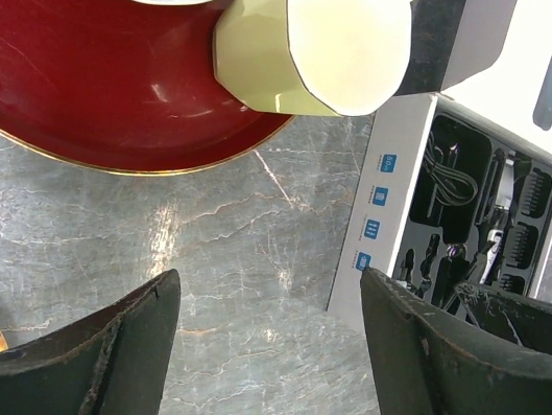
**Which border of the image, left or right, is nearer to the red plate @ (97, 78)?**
left

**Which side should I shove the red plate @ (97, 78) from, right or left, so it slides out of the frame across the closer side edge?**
right

